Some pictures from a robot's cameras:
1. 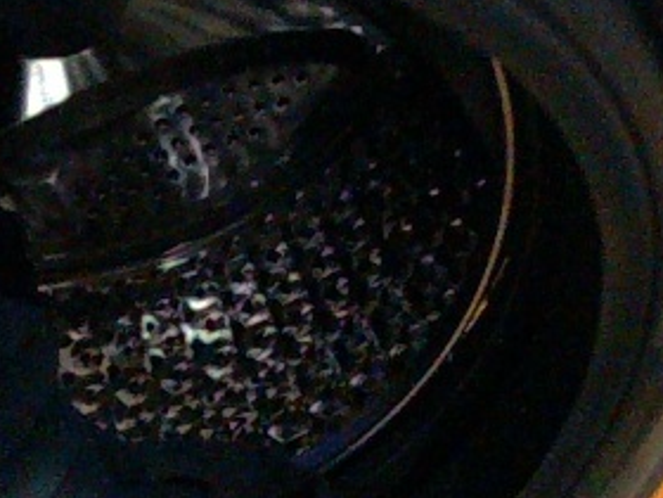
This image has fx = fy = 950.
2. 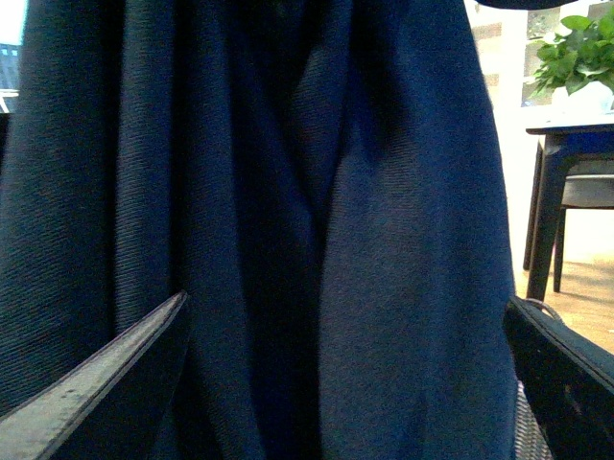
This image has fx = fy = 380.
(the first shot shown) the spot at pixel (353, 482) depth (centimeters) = 50.4
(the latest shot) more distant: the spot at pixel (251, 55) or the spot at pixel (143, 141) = spot at pixel (251, 55)
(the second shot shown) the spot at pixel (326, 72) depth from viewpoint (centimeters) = 11.8
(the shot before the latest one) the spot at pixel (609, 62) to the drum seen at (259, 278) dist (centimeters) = 45.6
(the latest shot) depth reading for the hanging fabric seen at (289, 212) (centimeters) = 12.7
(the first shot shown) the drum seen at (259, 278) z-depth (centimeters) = 66.0
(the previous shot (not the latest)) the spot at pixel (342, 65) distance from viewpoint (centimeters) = 67.1
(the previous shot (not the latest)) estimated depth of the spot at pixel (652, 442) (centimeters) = 34.1
